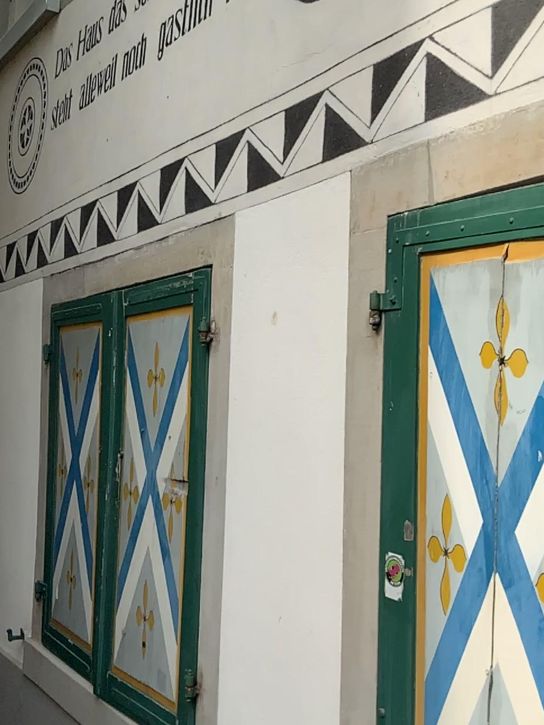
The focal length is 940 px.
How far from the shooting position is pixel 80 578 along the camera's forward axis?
3.72m

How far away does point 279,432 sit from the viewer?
8.49ft

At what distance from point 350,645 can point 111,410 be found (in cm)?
160

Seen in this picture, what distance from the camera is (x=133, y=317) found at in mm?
3438

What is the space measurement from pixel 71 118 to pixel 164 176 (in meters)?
1.17

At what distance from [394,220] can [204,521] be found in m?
1.22

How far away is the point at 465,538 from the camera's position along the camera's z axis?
6.42 ft

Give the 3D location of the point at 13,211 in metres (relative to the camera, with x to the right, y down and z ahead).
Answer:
(-1.34, -0.78, 4.83)

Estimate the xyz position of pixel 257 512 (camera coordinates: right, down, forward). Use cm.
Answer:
(-4, 42, 267)

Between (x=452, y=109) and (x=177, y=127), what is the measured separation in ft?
4.45

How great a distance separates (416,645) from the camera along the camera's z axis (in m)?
2.08

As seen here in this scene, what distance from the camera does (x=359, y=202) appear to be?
7.57 feet

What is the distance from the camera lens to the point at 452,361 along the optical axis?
6.59 feet

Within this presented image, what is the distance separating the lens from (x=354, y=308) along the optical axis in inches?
89.7

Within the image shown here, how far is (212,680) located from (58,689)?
1337 millimetres

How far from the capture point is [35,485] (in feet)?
14.0

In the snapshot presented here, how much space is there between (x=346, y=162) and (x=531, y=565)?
1.09 meters

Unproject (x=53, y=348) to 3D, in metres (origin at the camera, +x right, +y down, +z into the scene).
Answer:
(-0.99, -0.06, 4.25)
